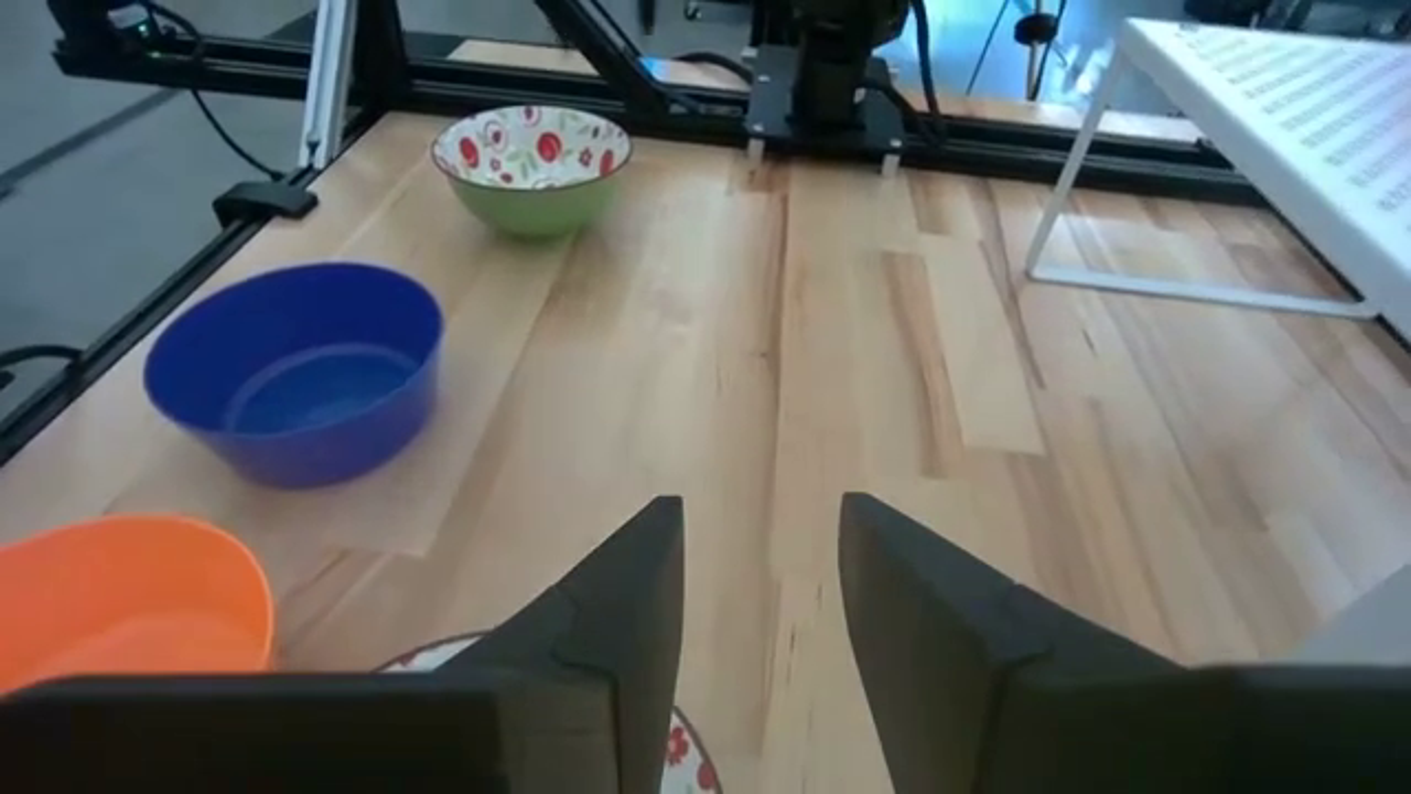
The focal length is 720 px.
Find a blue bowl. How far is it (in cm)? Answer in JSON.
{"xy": [292, 367], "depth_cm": 35.9}
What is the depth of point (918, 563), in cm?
8.1
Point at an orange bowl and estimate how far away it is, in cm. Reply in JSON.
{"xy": [135, 592], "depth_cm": 25.1}
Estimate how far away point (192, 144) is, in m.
2.123
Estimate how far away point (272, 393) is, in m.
0.348
